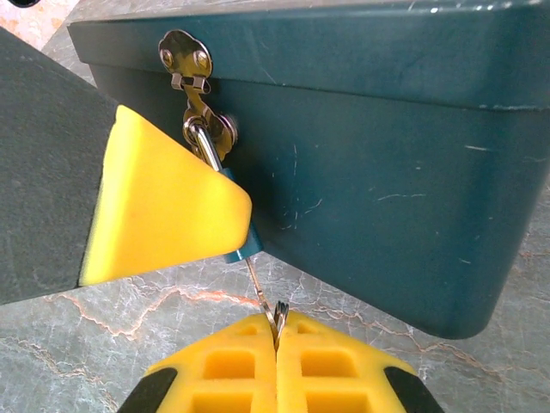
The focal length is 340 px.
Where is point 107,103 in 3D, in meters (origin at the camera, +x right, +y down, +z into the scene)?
(-0.033, -0.019, 0.064)

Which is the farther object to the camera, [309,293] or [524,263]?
[309,293]

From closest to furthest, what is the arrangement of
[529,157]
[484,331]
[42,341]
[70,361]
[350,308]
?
[529,157] → [484,331] → [350,308] → [70,361] → [42,341]

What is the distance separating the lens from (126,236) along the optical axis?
0.064 meters

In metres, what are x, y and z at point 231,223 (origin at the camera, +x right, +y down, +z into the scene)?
(-0.012, 0.005, 0.085)

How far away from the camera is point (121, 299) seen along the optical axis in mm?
242

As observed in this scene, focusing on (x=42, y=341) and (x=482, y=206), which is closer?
(x=482, y=206)

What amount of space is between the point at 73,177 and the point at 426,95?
0.065 m

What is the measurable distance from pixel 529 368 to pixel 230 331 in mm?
130

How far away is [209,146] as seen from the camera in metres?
0.093

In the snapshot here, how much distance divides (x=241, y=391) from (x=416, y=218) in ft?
0.163

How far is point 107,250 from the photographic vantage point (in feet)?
0.206

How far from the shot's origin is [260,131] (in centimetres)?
8.9

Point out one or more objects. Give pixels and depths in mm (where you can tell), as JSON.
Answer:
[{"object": "thin silvery key", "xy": [265, 308]}, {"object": "padlock", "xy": [244, 249], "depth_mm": 95}]

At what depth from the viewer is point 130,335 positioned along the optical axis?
0.226 metres

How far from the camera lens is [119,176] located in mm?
63

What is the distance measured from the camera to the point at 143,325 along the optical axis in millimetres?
224

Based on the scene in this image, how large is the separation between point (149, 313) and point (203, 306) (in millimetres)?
43
